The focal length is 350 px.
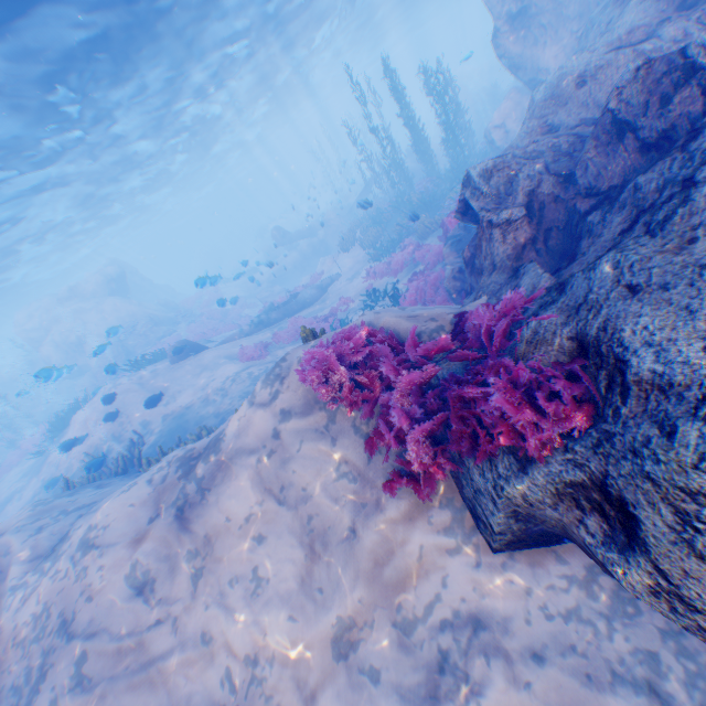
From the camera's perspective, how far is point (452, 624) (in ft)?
12.5

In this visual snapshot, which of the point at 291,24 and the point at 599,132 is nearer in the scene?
the point at 599,132

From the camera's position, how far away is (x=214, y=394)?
14125 millimetres

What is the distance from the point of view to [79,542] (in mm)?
5875

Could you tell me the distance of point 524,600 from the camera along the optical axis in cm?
374

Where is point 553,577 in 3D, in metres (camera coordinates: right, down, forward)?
(2.15, 2.41, 3.79)

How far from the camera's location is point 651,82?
502 cm

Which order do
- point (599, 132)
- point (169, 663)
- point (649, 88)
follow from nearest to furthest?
point (169, 663), point (649, 88), point (599, 132)

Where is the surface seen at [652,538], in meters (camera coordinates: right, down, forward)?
(2.25, 1.40, 2.65)

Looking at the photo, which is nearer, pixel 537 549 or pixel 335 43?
pixel 537 549

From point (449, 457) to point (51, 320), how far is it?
36120 mm

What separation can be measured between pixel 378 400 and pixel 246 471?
93.2 inches

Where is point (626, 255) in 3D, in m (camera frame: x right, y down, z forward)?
(2.74, -0.98, 3.55)

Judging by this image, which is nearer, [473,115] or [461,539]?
[461,539]

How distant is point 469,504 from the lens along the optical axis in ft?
13.9

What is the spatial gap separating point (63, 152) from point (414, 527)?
23807 mm

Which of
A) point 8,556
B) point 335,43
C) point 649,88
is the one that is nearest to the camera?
point 649,88

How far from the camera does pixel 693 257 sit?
3.12 m

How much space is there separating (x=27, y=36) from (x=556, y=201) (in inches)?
600

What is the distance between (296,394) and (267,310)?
47.5 ft

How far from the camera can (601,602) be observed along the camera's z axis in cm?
356

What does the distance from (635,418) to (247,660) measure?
5087 mm

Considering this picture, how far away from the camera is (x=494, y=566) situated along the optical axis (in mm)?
3979
